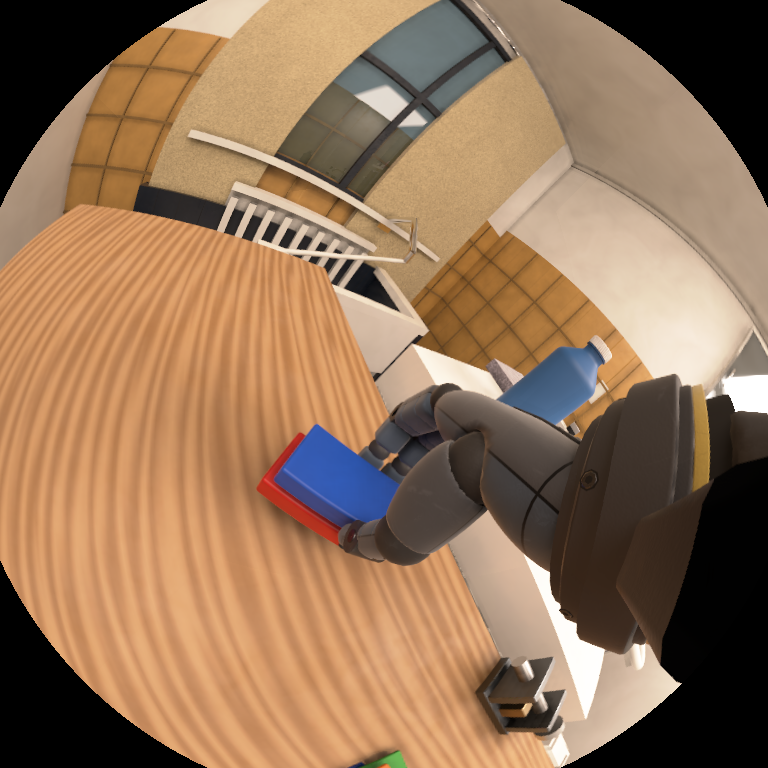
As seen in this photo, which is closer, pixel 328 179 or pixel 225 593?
pixel 225 593

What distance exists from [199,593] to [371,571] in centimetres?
12.6

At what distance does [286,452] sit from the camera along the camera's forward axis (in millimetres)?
139

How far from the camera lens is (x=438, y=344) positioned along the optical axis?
2336mm

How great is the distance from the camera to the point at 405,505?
73 mm

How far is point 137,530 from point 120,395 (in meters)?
0.10

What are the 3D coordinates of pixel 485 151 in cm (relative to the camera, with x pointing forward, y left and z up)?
(112.8, -69.6, 159.5)

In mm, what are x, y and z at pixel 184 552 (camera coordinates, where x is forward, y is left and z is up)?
(92, 116, -98)

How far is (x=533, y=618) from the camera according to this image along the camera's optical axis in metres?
0.17

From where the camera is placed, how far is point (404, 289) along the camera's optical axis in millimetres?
2023

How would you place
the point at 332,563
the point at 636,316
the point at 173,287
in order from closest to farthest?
the point at 332,563, the point at 173,287, the point at 636,316

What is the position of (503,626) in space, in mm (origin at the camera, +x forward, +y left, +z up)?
(189, -149, -303)

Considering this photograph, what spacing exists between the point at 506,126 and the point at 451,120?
1.540 feet

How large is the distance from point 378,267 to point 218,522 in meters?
1.86

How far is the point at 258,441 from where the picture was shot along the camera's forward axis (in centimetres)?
17.7

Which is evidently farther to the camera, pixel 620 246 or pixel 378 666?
pixel 620 246

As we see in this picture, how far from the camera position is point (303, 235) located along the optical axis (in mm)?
1285

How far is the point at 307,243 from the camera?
1.37 m

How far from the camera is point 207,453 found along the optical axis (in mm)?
143

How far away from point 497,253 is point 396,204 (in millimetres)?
1105

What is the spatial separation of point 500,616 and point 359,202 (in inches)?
68.58

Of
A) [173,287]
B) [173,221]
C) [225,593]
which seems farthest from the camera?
[173,221]
